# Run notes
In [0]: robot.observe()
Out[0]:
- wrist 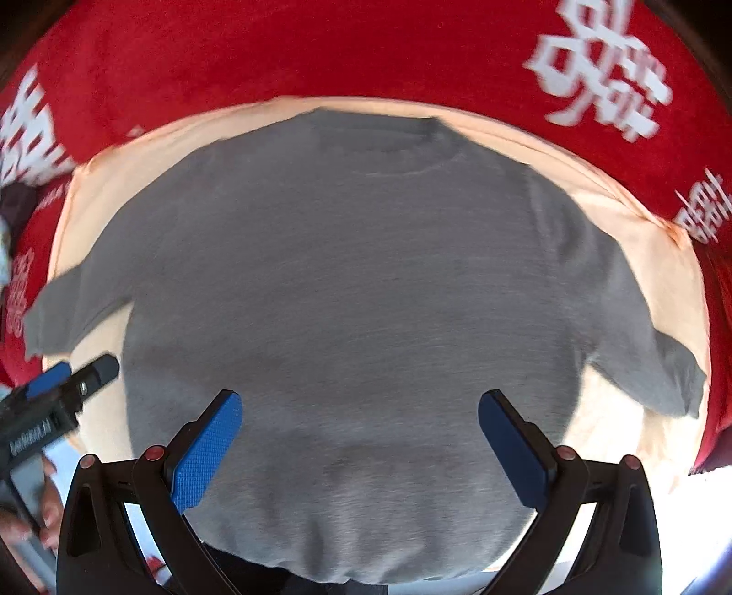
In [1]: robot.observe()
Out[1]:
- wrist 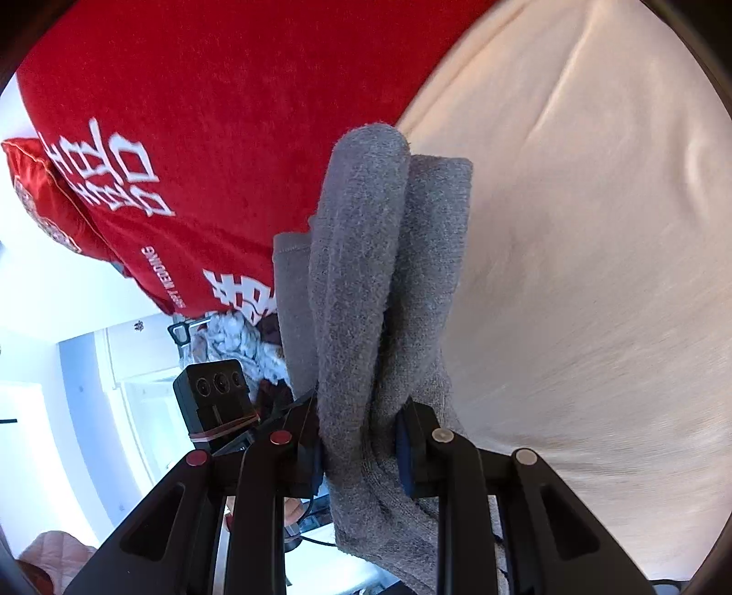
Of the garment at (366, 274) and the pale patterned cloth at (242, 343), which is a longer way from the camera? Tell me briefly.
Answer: The pale patterned cloth lies farther out.
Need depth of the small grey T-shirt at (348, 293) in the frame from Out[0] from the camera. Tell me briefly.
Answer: Looks like 20.7 cm.
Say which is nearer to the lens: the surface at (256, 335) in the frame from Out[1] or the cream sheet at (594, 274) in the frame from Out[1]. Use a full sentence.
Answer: The cream sheet at (594, 274) in the frame from Out[1] sits closer.
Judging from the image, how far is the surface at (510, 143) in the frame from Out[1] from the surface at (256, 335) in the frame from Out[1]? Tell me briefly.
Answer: About 92.7 cm.
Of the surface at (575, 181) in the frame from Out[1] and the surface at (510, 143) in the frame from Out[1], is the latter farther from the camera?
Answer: Yes.
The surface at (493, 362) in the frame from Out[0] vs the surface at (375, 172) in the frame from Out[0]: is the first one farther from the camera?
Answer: No.
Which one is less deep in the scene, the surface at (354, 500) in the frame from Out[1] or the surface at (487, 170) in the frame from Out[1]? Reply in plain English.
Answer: The surface at (354, 500) in the frame from Out[1], by the look of it.
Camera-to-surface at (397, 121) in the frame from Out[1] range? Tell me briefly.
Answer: Maybe 24.9 cm.
